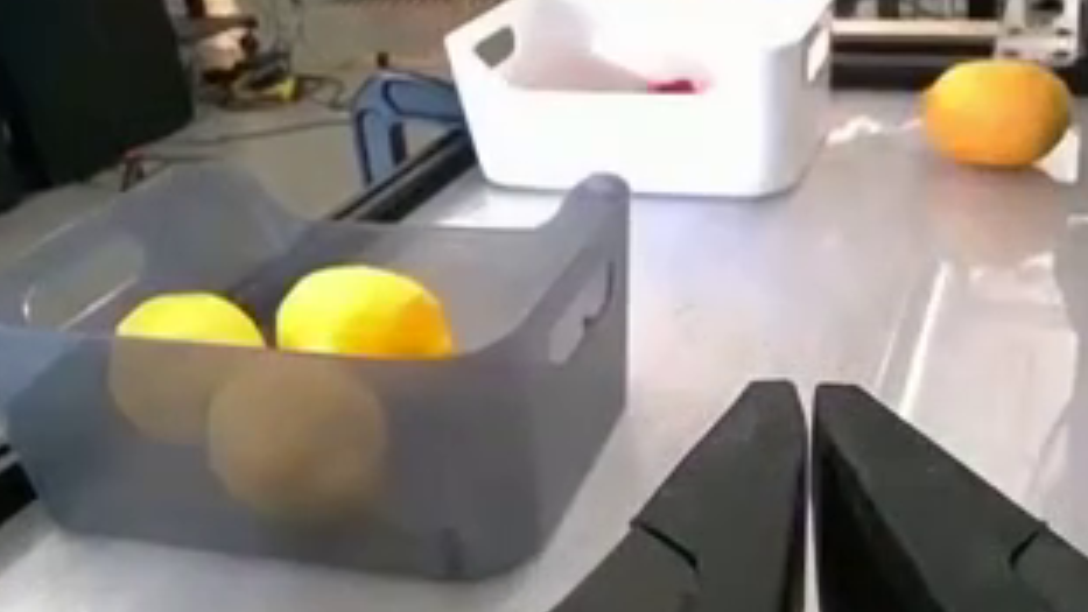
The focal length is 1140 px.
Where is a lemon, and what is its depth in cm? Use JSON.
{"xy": [358, 309], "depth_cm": 39.4}
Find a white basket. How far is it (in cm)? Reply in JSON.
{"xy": [557, 61], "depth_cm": 70.2}
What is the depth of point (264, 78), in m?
3.730
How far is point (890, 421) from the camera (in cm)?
9.5
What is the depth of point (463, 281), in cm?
43.8
